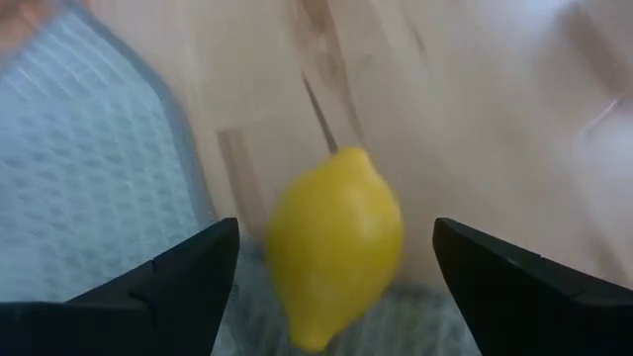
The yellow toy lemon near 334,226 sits 18 millimetres from the gripper's fingertips.
